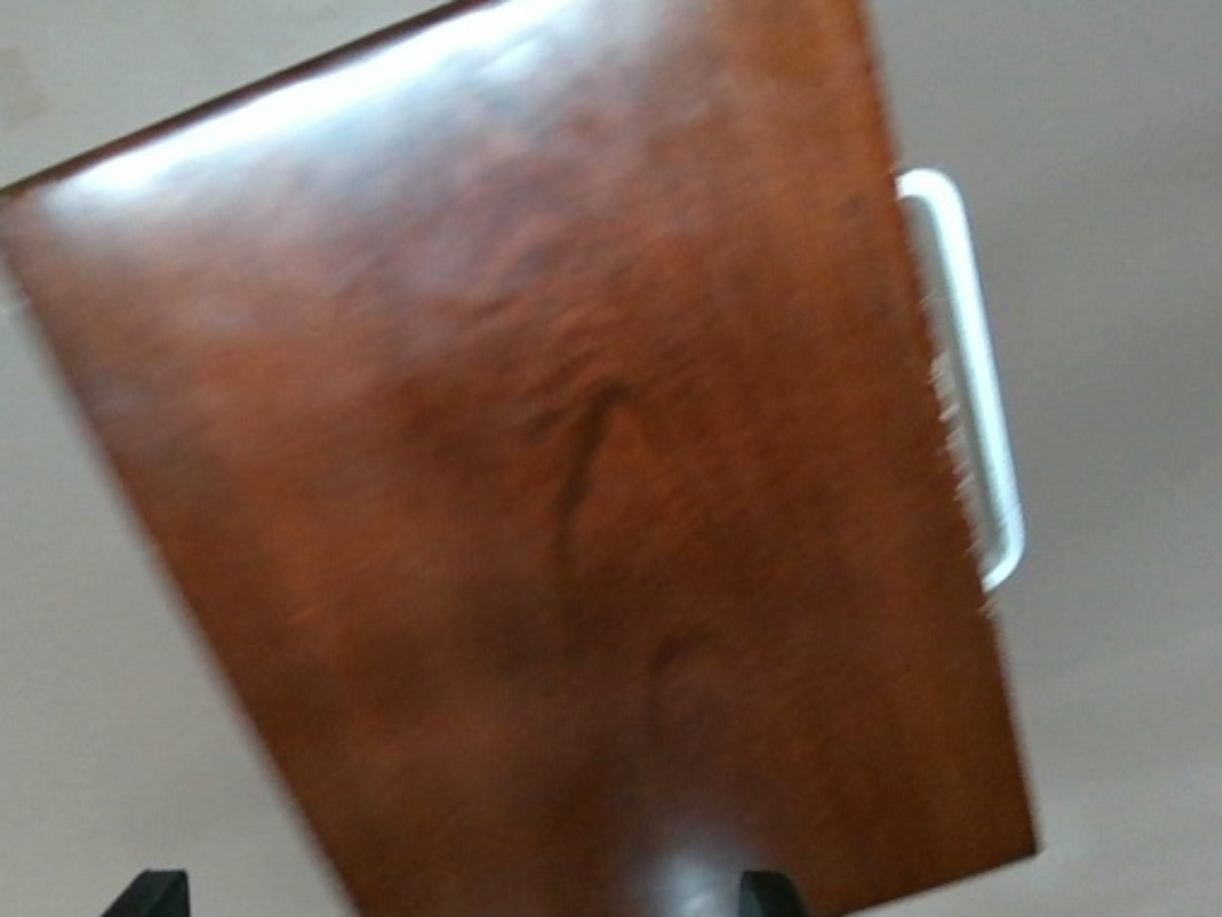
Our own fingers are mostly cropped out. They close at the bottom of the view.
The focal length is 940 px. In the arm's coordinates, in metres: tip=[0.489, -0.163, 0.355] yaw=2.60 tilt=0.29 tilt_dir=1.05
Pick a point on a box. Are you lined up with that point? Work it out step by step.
Box: at (542, 509)
Where the gripper would land: (487, 564)
Offset right in the image ≈ 0.018 m
Offset up in the image ≈ 0.019 m
Image right, in the arm's axes = (cos(yaw), sin(yaw)) = (cos(2.60), sin(2.60)) = (-0.857, 0.516)
Image up, in the arm's axes = (-sin(yaw), cos(yaw)) = (-0.516, -0.857)
Move = offset right × image right + offset up × image up = 0.018 × (-0.857, 0.516) + 0.019 × (-0.516, -0.857) = (-0.025, -0.007) m
New position = tip + move = (0.489, -0.163) + (-0.025, -0.007) = (0.464, -0.170) m
Distance to move = √((-0.025)² + (-0.007)²) = 0.026 m
Lined up (within 0.02 m)? 0.026 ≥ 0.02, so no
